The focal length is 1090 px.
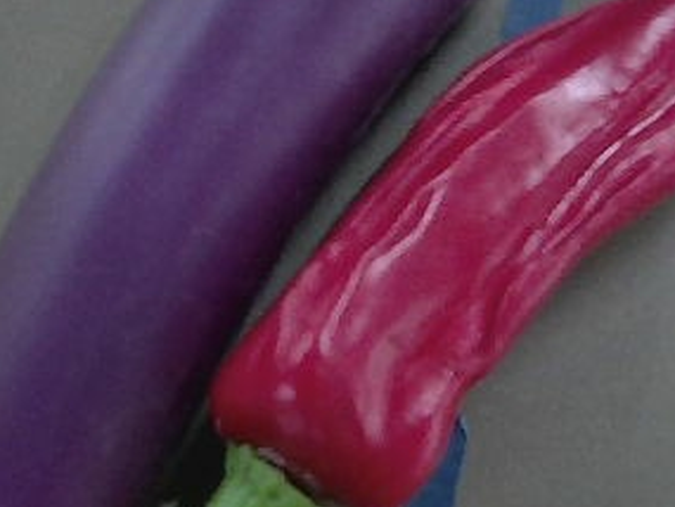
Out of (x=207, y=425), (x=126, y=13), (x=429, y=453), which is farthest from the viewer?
(x=126, y=13)

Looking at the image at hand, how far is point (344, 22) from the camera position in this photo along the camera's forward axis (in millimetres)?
170

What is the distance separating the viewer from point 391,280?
0.512 ft

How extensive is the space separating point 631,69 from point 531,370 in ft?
0.180

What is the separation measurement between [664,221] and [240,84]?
0.276ft

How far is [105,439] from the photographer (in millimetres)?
155

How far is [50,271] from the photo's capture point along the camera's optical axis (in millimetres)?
158

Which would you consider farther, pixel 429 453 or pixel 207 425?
pixel 207 425

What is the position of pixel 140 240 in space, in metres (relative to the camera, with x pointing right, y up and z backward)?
(-0.028, 0.002, -0.158)

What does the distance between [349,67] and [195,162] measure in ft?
0.095

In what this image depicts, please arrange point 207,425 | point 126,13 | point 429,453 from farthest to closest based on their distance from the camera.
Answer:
point 126,13, point 207,425, point 429,453

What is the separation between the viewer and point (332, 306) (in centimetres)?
15.4

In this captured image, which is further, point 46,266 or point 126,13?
point 126,13

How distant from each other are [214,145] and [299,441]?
4.5cm

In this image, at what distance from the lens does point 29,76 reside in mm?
204

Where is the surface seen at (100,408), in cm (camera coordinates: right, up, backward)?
(-3.4, -2.2, -15.5)

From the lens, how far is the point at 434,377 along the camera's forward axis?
155 millimetres

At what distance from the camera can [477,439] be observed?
0.190 meters

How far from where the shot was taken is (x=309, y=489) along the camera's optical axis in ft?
0.513

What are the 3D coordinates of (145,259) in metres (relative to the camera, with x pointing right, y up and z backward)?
(-0.028, -0.001, -0.158)

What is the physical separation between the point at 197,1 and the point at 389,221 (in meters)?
0.046

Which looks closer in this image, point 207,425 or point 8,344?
point 8,344

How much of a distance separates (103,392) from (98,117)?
43mm
